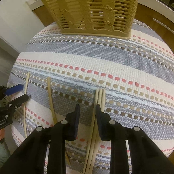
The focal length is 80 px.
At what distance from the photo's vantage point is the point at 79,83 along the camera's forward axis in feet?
0.471

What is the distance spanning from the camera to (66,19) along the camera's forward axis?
12.8cm

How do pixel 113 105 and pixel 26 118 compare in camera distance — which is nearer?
pixel 113 105

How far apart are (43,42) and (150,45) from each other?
0.286 m

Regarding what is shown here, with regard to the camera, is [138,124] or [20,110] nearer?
[138,124]

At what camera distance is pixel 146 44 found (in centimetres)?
13.1

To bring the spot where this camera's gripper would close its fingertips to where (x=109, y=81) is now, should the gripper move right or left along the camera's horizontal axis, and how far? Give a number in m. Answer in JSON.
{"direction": "right", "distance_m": 0.034}

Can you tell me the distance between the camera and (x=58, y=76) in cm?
15.6

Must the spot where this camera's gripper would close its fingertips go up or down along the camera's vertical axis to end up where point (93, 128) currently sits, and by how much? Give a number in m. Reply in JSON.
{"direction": "down", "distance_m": 0.032}

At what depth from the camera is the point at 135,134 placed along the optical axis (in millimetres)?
55

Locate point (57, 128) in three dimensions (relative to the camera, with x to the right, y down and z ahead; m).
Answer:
(-0.028, 0.039, 0.066)

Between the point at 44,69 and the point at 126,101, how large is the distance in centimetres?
18.0

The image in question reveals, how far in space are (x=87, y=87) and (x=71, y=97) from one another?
3.3cm

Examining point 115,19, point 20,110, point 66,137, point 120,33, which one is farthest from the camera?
point 20,110

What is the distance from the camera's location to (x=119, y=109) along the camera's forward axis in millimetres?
122

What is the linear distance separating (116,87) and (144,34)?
0.166m

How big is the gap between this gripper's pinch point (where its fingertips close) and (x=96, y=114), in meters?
0.033

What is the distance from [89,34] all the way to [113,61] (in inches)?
3.40

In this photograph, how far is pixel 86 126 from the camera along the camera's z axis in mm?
126

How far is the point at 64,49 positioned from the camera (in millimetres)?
167

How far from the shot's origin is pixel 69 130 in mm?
70

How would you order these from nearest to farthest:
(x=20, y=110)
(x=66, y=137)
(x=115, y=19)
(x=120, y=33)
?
1. (x=66, y=137)
2. (x=115, y=19)
3. (x=120, y=33)
4. (x=20, y=110)

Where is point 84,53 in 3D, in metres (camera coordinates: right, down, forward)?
(-0.005, -0.067, 0.154)

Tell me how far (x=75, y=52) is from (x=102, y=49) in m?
0.057

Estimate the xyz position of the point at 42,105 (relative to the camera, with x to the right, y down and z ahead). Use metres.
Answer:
(-0.093, 0.038, 0.150)

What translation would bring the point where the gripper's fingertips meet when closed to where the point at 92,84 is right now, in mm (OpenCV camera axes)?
(6, -40, 9)
